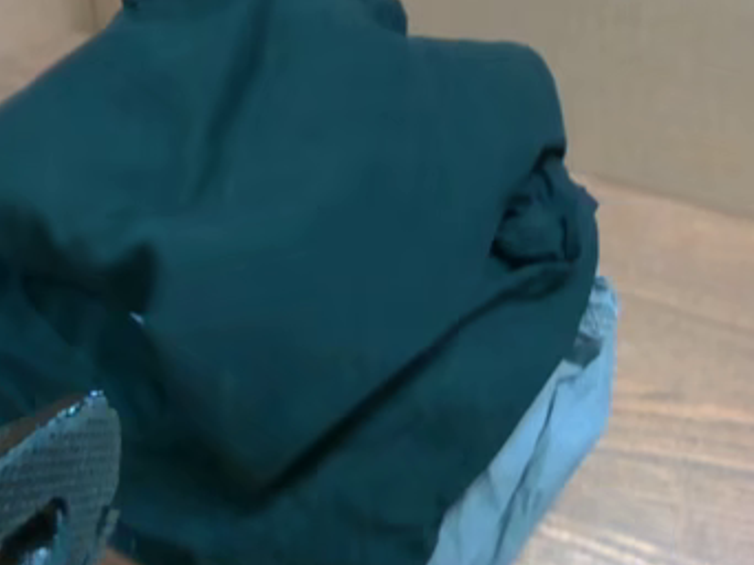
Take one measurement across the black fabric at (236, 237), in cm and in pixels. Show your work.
Physical size ≈ 24.4 cm
Endpoints: (21, 92), (514, 425)
Size in pixels = √((514 − 21)² + (425 − 92)²) = 595 px
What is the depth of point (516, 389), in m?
0.301
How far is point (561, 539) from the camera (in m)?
0.382
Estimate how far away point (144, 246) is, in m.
0.224
